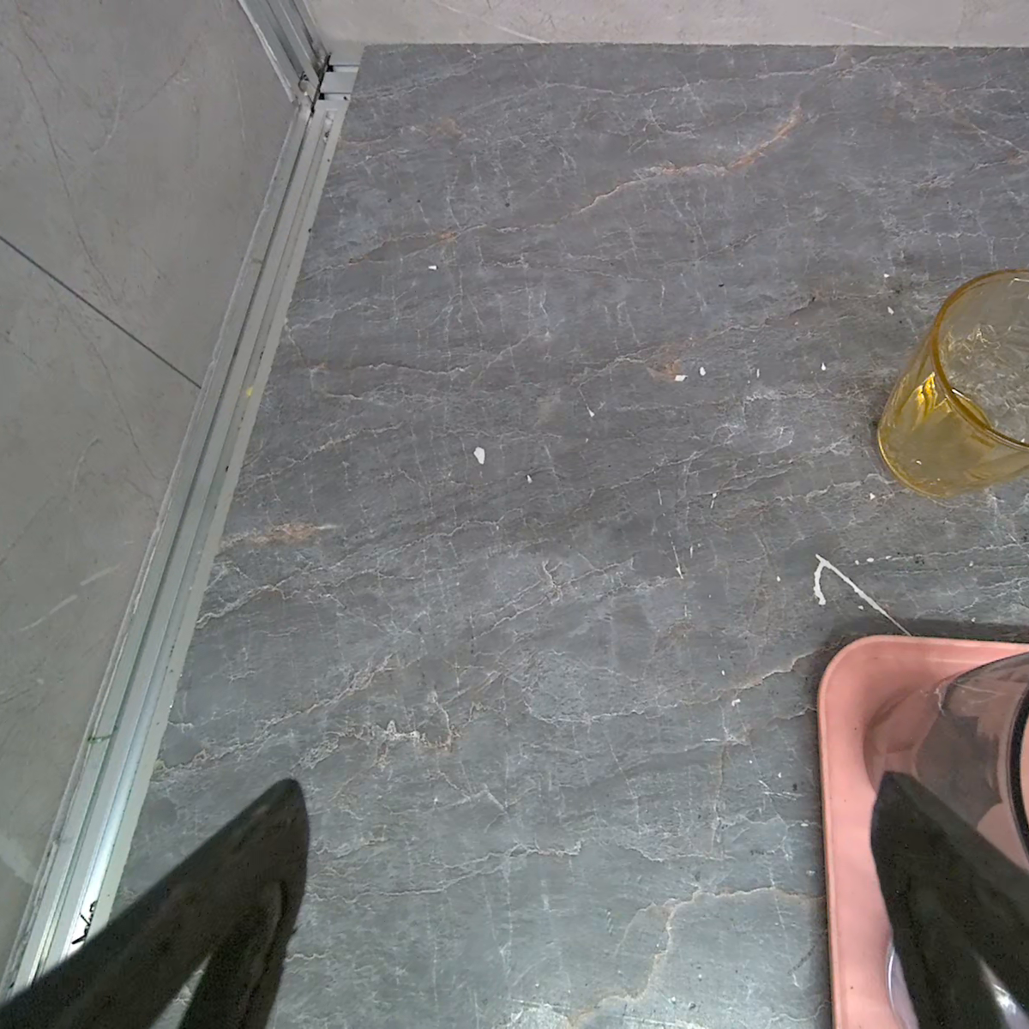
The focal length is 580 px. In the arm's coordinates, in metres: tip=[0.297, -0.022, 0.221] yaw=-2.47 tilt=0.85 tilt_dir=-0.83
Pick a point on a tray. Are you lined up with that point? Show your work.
Tray: at (875, 666)
Going straight down, the gripper lands at: (620, 763)
Offset right in the picture ≈ 0.131 m
Offset up in the picture ≈ 0.041 m
Picture right, in the arm's axes = (cos(yaw), sin(yaw)) = (cos(-2.47), sin(-2.47)) = (-0.783, -0.622)
Picture up, in the arm's axes = (-sin(yaw), cos(yaw)) = (0.622, -0.783)
Move = offset right × picture right + offset up × picture up = 0.131 × (-0.783, -0.622) + 0.041 × (0.622, -0.783) = (-0.077, -0.114) m
Goal = tip + move = (0.297, -0.022) + (-0.077, -0.114) = (0.220, -0.136) m
Length of the move = √((-0.077)² + (-0.114)²) = 0.138 m
Lined up (within 0.02 m)? 0.138 ≥ 0.02, so no
